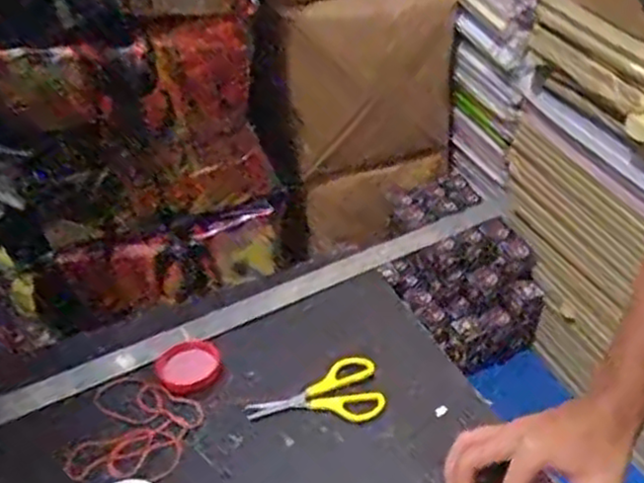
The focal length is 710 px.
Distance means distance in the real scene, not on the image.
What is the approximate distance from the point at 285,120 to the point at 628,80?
0.634 m

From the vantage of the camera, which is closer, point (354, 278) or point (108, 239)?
point (354, 278)

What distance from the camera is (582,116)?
1231mm

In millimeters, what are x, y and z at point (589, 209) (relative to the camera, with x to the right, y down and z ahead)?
(551, -67, 1400)

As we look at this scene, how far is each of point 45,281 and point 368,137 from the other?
26.15 inches

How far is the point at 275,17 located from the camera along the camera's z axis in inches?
50.22

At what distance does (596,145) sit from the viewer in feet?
4.008

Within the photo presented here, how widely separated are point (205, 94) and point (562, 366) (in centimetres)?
86.6

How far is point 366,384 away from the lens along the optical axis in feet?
2.052

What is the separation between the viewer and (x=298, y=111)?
4.640 ft

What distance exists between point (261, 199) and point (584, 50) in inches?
25.93

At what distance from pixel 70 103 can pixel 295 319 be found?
2.209ft

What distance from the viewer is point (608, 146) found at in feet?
3.964

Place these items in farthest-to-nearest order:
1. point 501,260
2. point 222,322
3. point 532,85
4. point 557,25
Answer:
point 501,260, point 532,85, point 557,25, point 222,322

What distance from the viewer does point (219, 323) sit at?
702 mm

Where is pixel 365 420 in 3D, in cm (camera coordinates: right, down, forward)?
(3.9, 15.3, 60.6)

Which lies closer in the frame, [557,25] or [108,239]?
[557,25]

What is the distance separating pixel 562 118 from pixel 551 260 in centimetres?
33.3

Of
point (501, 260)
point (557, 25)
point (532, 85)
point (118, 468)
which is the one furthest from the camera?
point (501, 260)

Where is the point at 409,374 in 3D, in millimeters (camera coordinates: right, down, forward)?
(79, 120, 629)

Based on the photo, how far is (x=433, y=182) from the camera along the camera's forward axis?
1637 millimetres

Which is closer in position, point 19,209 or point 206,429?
point 206,429

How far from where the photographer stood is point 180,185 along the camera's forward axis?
1344 mm
